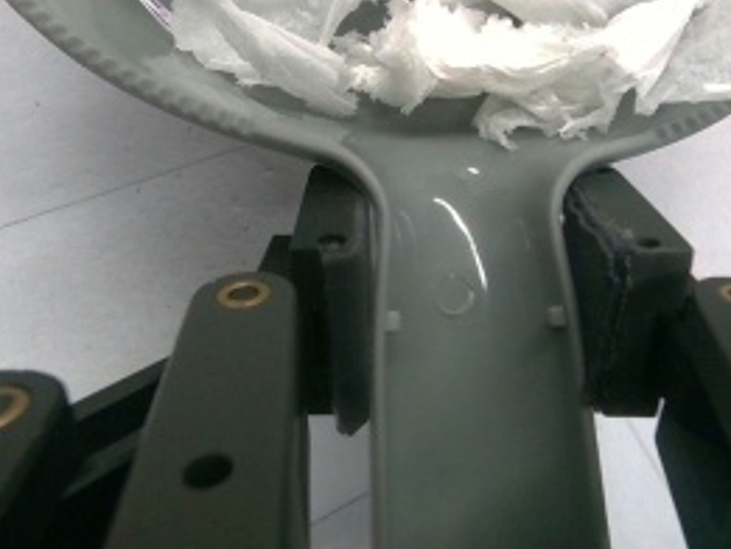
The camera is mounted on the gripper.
What's the camera's distance to the scraps near (485,23) (m)? No need to be exact.
approximately 0.10 m

Which is further into the scene, pixel (119,194) or pixel (387,124)?
pixel (119,194)

camera to pixel (483,107) distance pls
In m, please. No need to be exact.
approximately 0.10 m

Tell me the distance from the viewpoint to pixel (158,127). In m, please. No need to be exact.
approximately 0.16 m

What's nearer the camera in this picture, pixel (186,292) or pixel (340,225)?
pixel (340,225)

How far does the camera sit from pixel (29,183) (m)? No need to be exact.
approximately 0.15 m

Quick check: how far is the scraps near (485,23) from pixel (29,183) (m)? No need to be exact.
approximately 0.11 m

